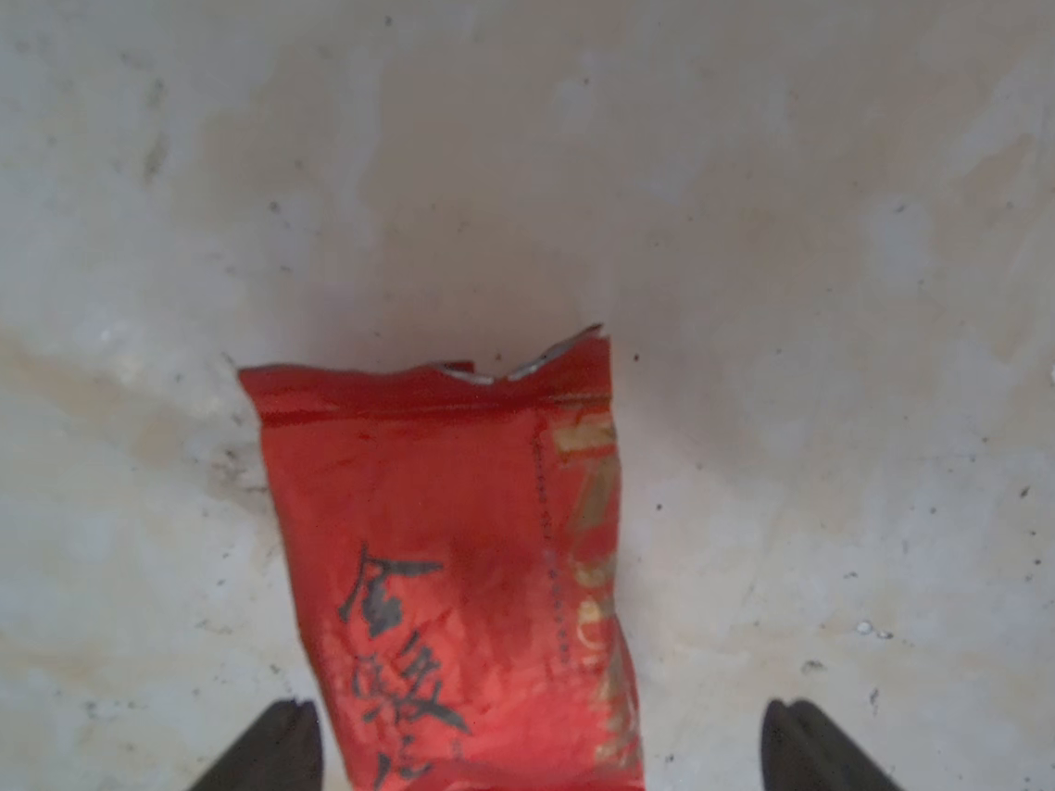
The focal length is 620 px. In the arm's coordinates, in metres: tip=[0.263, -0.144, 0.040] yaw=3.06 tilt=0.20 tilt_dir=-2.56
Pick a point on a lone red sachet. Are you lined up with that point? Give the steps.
Lone red sachet: at (459, 597)
Going straight down, the gripper lands at: (520, 694)
Error right in the image ≈ -0.009 m
Error up in the image ≈ 0.016 m
Image right, in the arm's axes = (cos(yaw), sin(yaw)) = (cos(3.06), sin(3.06)) = (-0.997, 0.082)
Image up, in the arm's axes = (-sin(yaw), cos(yaw)) = (-0.082, -0.997)
Move = error right · image right + error up · image up = -0.009 · (-0.997, 0.082) + 0.016 · (-0.082, -0.997) = (0.008, -0.017) m
New position = tip + move = (0.263, -0.144) + (0.008, -0.017) = (0.271, -0.161) m
Length of the move = √(0.008² + (-0.017)²) = 0.019 m
Lined up (within 0.02 m)? 0.019 < 0.02, so yes
